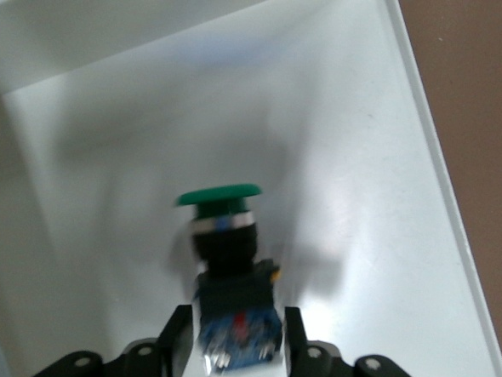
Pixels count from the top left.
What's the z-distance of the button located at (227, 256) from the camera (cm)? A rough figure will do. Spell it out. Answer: fifteen centimetres
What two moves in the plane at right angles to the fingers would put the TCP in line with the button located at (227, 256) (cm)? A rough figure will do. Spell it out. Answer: left by zero centimetres / up by four centimetres
